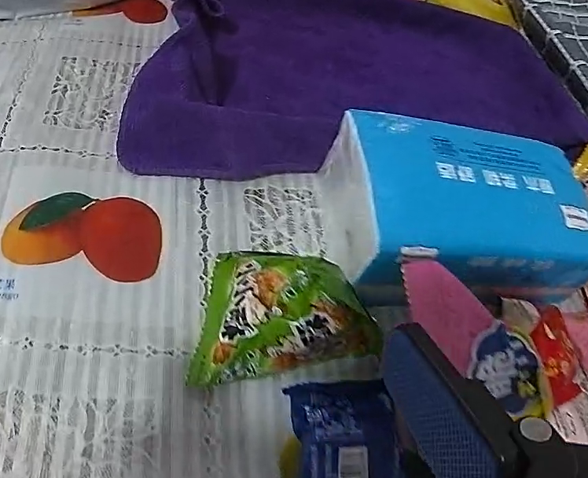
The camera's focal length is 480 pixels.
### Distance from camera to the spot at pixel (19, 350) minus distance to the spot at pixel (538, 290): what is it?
approx. -6 cm

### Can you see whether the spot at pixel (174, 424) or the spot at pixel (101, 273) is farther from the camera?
the spot at pixel (101, 273)

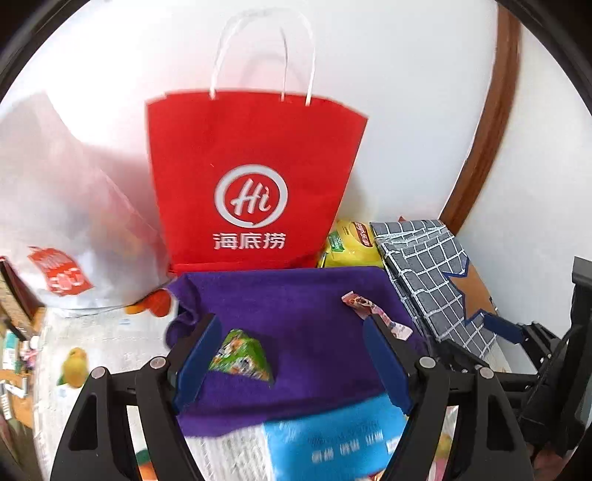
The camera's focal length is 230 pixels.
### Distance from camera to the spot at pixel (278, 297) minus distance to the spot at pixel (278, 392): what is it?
approx. 10 cm

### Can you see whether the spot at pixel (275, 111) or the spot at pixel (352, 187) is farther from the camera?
the spot at pixel (352, 187)

